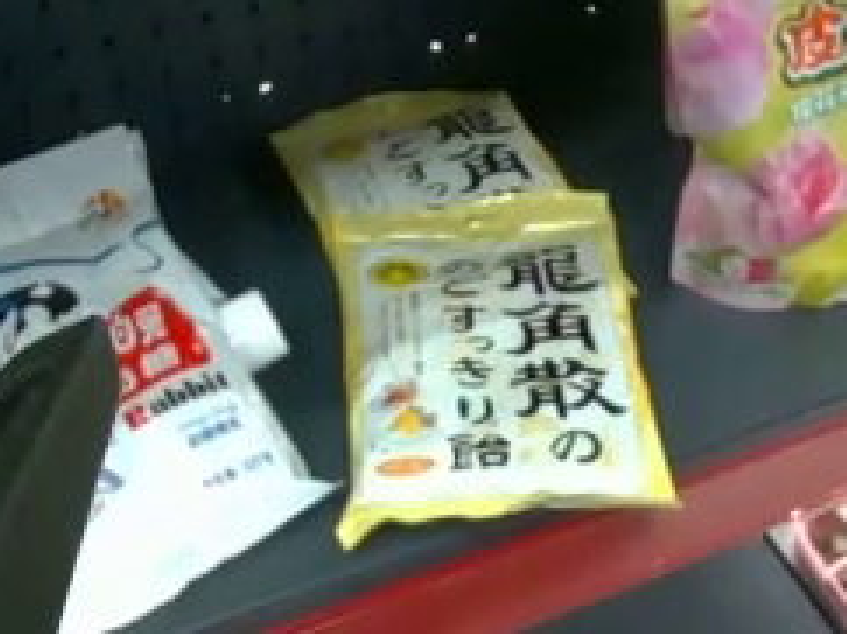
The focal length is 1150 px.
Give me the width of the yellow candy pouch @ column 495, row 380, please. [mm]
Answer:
Roughly 122 millimetres
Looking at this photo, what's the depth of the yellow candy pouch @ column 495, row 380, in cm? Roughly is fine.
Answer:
Roughly 48 centimetres
